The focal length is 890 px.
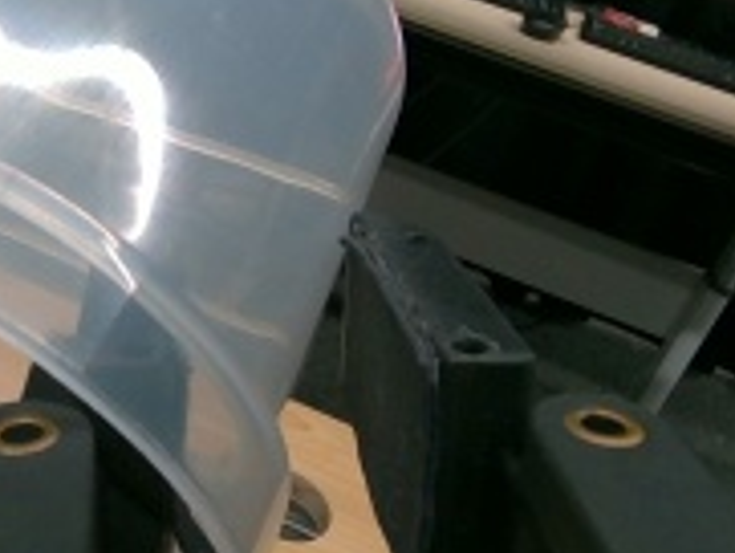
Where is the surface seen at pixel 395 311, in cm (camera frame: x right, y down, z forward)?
(0.2, 0.3, 8.6)

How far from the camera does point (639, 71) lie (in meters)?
1.324

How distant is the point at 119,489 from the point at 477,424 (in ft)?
0.101

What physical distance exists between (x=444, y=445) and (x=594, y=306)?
5.898ft

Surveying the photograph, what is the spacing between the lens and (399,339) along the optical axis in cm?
8.4

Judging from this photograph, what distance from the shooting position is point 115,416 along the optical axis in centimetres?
7.4

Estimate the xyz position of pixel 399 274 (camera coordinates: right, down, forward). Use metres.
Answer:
(0.003, 0.000, 0.093)

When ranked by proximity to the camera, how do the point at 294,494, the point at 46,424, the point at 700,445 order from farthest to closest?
1. the point at 700,445
2. the point at 294,494
3. the point at 46,424

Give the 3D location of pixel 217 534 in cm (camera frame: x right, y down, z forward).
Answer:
(-1.4, 2.3, 7.9)

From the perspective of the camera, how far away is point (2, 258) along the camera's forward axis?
2.94 inches

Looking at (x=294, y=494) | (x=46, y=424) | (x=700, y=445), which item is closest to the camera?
(x=46, y=424)

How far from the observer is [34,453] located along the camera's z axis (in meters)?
0.066

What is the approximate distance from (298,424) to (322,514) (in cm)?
6.7

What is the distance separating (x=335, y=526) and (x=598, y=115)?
34.05 inches

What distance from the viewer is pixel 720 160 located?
1.195 meters

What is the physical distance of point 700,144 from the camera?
3.902ft

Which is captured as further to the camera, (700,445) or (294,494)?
(700,445)

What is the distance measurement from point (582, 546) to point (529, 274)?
1781 millimetres

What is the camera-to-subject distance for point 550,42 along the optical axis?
1.329 metres

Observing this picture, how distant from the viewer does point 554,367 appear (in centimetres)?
206.3

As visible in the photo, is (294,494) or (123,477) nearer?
(123,477)
